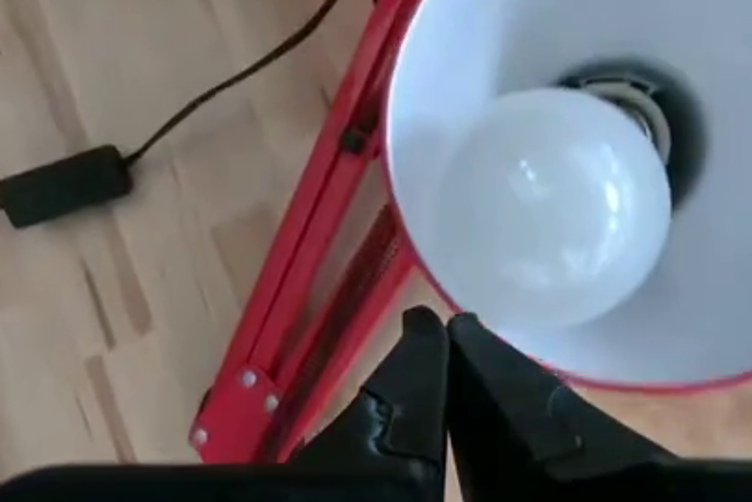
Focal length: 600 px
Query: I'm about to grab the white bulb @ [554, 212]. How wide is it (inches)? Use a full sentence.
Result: The white bulb @ [554, 212] has a width of 2.1 in.
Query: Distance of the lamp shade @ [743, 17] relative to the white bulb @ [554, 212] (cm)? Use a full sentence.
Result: The segment joining the white bulb @ [554, 212] and the lamp shade @ [743, 17] has a length of 6.7 cm.
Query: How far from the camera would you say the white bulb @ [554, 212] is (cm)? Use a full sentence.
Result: The depth of the white bulb @ [554, 212] is 13.8 cm.
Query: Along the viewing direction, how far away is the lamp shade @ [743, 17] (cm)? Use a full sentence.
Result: Along the camera's viewing axis, the lamp shade @ [743, 17] is 14.3 cm out.
